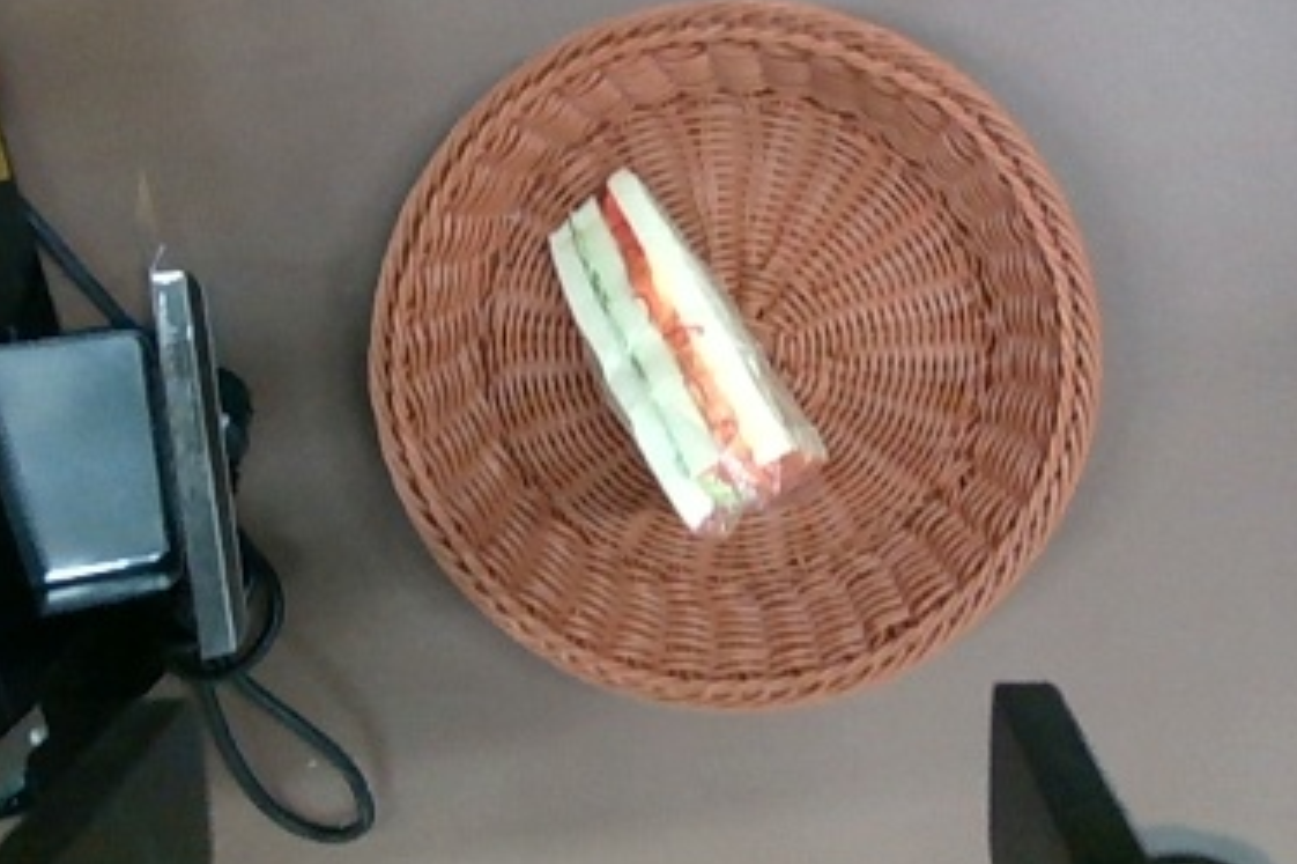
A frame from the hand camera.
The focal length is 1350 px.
(1) I'm trying to figure out the layout here. Is the sandwich on the left or the right of the basket @ <945, 556> in the photo?
Solution: Left.
(2) The basket @ <945, 556> wider than 40 cm? (yes/no)
Solution: No.
(3) In the frame, which way do you look from the basket @ <945, 556> to find the sandwich: down or up?
Solution: Up.
